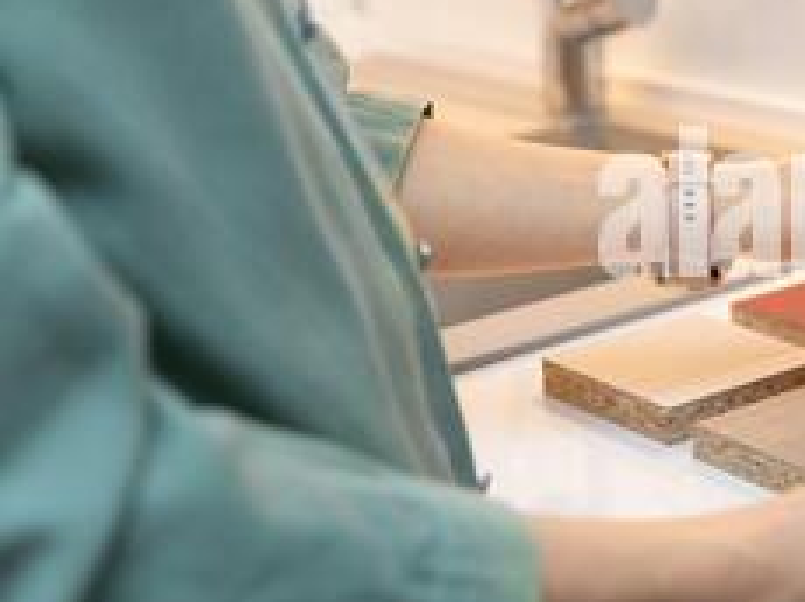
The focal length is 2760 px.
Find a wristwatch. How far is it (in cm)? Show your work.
Pixel: (687, 222)
Edges: (687, 152), (694, 288)
Apparent size = √((694 − 687)² + (288 − 152)²) = 136 px
Real size ≈ 6.1 cm
Distance = focal length × real size / apparent size = 2760 × 6.1 / 136 = 123.8 cm
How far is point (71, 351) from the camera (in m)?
0.85
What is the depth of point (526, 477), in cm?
116.3
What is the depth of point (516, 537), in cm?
92.2
